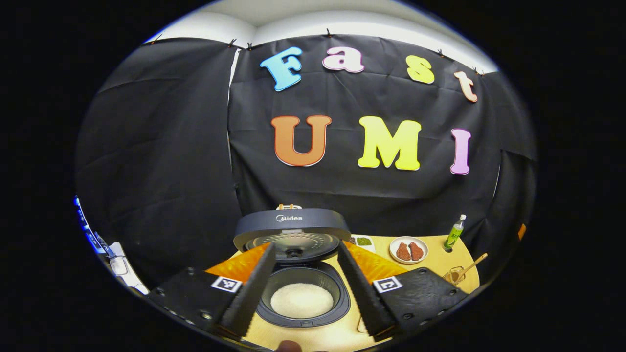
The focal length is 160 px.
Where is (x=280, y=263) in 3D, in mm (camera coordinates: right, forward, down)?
(-84, 340, 247)

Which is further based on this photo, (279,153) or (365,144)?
(279,153)

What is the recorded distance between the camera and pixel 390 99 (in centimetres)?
63.2

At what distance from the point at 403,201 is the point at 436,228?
336mm

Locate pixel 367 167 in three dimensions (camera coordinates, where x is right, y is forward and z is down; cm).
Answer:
(28.0, 77.0, -6.4)

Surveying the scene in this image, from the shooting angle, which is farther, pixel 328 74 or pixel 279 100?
pixel 279 100

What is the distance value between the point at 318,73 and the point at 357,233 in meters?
1.04

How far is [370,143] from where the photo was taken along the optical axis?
2.401 feet

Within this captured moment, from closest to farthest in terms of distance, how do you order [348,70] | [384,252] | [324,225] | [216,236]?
[324,225]
[384,252]
[348,70]
[216,236]

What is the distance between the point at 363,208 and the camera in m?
0.80

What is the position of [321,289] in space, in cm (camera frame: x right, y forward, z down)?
(2.5, 34.6, 36.5)

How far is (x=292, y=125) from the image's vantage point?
763 millimetres

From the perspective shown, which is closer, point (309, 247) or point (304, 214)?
point (304, 214)

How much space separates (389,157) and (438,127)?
0.37m

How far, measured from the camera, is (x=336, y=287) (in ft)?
0.94

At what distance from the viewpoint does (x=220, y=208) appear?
0.80 metres

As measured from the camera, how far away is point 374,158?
0.75 metres

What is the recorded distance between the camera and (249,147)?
32.29 inches

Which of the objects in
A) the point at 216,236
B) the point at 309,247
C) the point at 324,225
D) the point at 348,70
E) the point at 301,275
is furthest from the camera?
the point at 216,236

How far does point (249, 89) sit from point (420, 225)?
1.37m

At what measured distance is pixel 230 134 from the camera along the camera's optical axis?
0.81 meters

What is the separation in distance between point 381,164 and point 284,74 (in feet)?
2.54

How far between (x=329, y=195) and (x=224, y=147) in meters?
0.67
